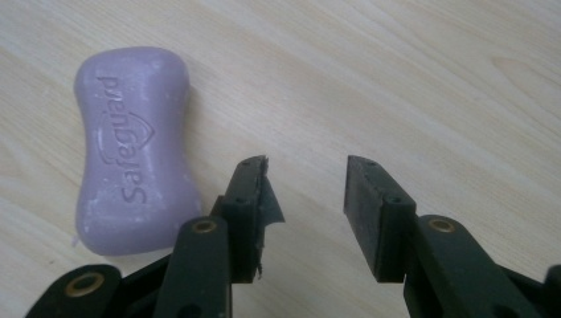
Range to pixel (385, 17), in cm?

17.4 centimeters

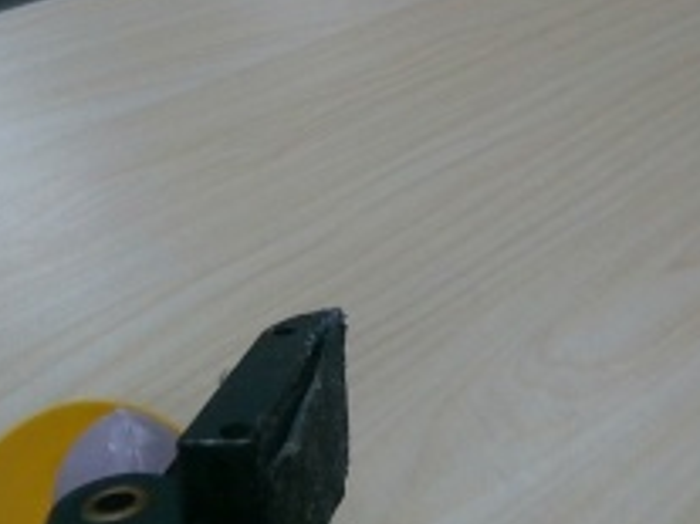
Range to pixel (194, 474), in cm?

7.1 centimeters

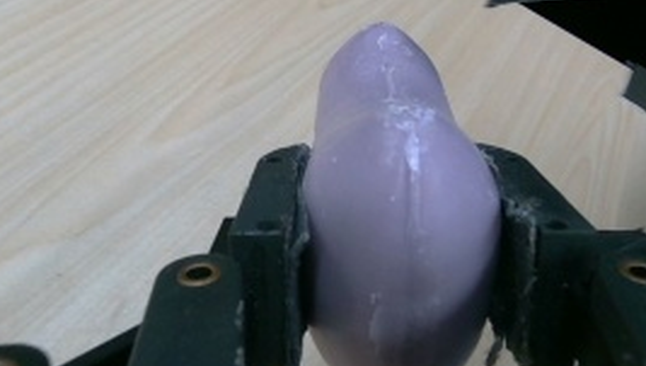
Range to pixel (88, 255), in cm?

21.7 centimeters

